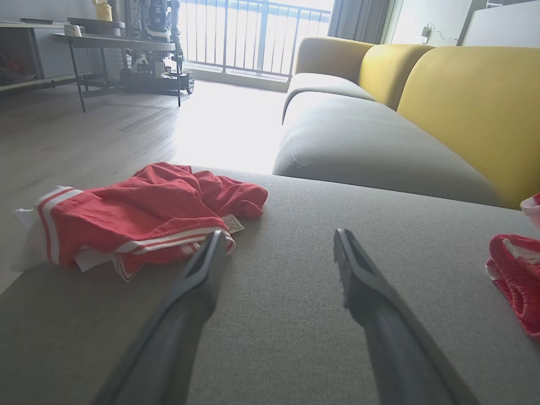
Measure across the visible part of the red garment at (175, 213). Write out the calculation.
Physical size ≈ 23.5 cm
Edge pixels: (46, 245), (266, 191)
Size in the image = sqrt((266 - 46)^2 + (245 - 191)^2) = 227 px
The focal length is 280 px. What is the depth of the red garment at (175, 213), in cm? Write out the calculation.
Depth = focal length * physical size / size in the image = 280 * 23.5 / 227 = 29.0 cm
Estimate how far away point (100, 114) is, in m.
1.847
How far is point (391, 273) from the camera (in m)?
0.282
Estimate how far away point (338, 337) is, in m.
0.219
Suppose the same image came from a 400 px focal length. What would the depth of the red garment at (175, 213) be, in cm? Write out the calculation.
Depth = focal length * physical size / size in the image = 400 * 23.5 / 227 = 41.4 cm
